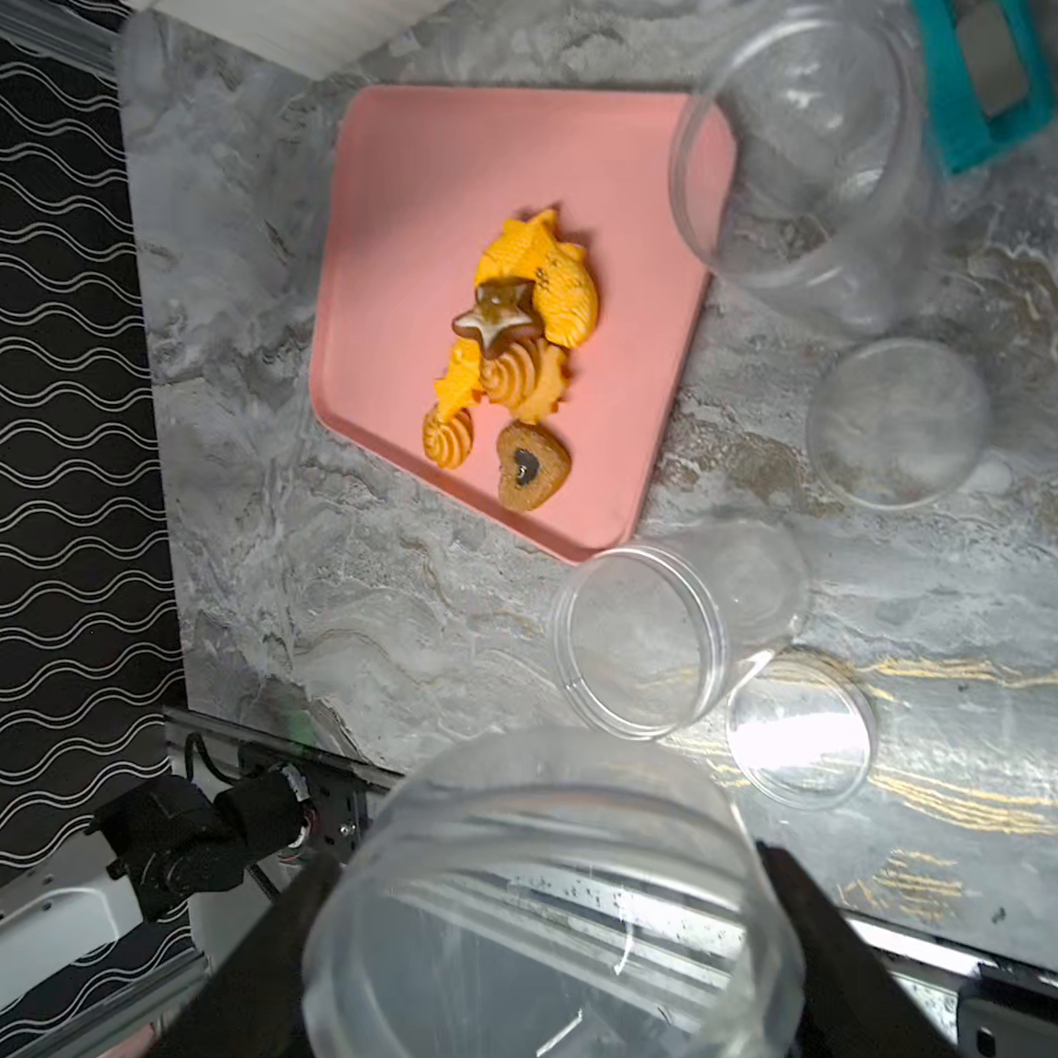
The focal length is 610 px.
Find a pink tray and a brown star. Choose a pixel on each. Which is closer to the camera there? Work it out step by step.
Pink tray: at (430, 185), depth ~ 39.8 cm
Brown star: at (503, 318), depth ~ 32.6 cm
Comparison: 32.6 < 39.8
Answer: brown star
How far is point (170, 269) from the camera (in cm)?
64.4
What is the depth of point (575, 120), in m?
0.330
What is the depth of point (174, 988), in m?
0.738
